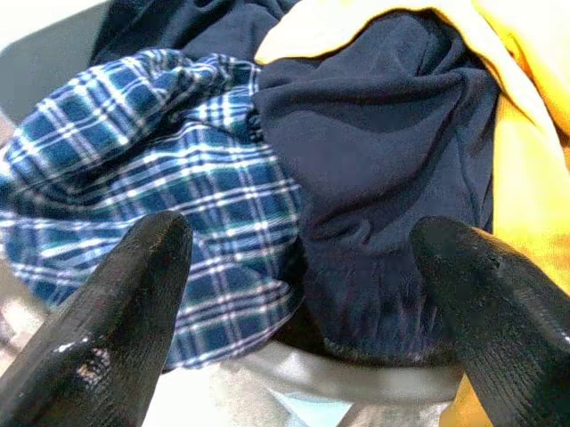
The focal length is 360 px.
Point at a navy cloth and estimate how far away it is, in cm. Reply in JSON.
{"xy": [380, 124], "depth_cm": 14.5}
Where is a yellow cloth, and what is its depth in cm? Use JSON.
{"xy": [531, 178], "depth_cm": 13.8}
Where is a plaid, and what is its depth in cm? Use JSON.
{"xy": [143, 135], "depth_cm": 15.6}
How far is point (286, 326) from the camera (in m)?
0.174
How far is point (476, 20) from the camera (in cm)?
14.8
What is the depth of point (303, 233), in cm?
15.0
